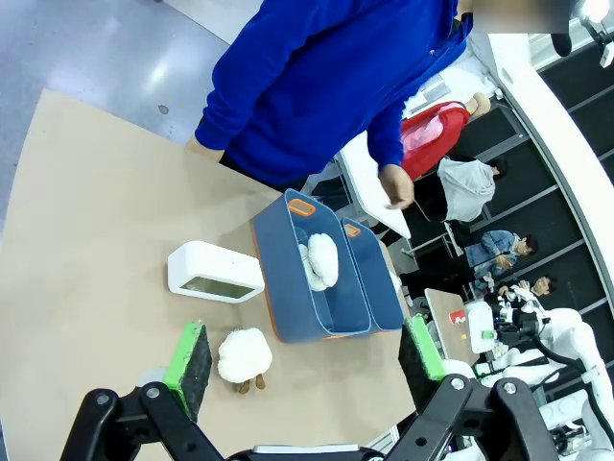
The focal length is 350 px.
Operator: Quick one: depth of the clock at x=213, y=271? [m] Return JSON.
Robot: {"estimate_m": 0.427}
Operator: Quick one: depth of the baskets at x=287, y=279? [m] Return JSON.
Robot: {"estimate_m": 0.577}
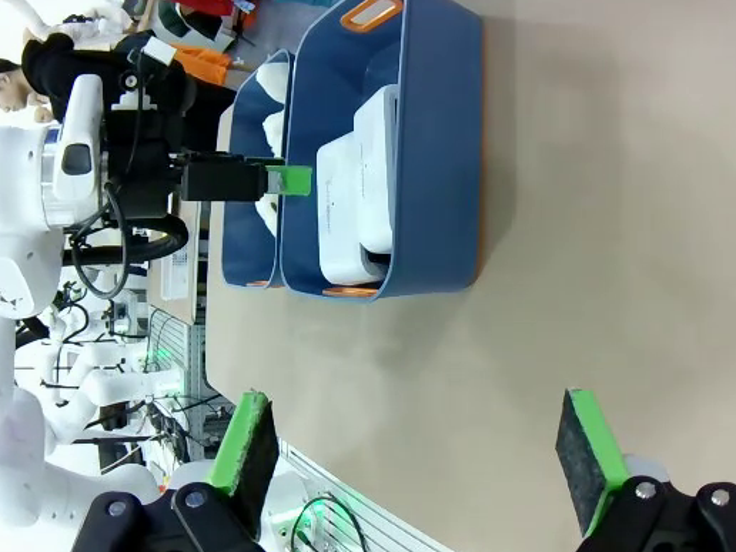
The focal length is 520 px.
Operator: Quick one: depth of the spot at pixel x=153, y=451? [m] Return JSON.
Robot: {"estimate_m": 2.568}
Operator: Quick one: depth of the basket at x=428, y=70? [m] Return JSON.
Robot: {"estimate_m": 0.372}
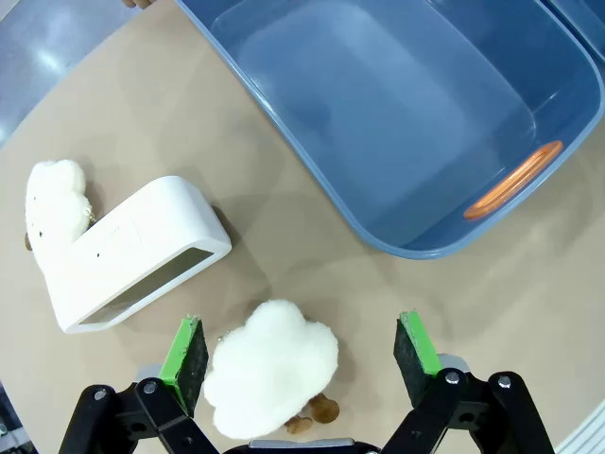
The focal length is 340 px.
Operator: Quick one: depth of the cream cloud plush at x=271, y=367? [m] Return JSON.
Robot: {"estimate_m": 0.196}
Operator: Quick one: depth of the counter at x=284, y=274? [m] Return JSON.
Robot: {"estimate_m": 0.244}
